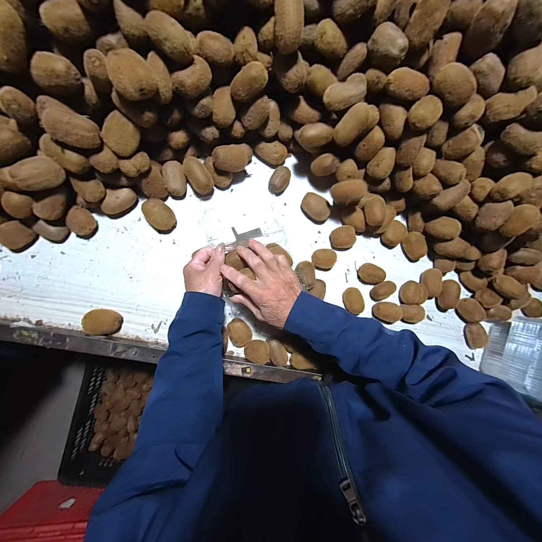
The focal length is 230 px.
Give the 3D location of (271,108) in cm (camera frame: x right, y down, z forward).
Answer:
(0.0, -31.7, 45.2)

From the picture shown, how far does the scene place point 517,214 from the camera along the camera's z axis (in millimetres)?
442

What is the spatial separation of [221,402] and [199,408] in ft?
0.17

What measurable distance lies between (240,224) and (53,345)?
424 millimetres

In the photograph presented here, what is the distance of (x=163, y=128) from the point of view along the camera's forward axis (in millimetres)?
426

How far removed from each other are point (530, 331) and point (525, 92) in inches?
18.97

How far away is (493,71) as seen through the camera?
37.9cm

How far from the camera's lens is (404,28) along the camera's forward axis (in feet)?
1.26

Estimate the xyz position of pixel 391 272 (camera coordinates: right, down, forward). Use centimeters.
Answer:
(30.0, 0.3, 58.0)

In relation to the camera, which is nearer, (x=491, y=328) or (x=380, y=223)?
(x=380, y=223)

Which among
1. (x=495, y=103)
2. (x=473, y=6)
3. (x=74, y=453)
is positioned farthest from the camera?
(x=74, y=453)

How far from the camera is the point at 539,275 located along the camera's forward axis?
0.55 metres

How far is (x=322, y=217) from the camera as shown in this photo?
524mm

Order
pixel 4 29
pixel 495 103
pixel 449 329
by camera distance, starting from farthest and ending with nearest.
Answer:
pixel 449 329 > pixel 495 103 > pixel 4 29

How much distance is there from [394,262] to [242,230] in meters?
0.39

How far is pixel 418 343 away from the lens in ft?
1.10

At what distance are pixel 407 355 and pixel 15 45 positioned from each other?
674mm

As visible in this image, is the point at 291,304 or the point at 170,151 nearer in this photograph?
the point at 291,304

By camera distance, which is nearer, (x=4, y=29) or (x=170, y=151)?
(x=4, y=29)

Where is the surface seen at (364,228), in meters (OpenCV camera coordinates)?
(0.216, -0.097, 0.536)

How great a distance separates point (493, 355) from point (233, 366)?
2.082 feet

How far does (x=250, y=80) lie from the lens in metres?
0.39

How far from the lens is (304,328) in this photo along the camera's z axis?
0.37 meters
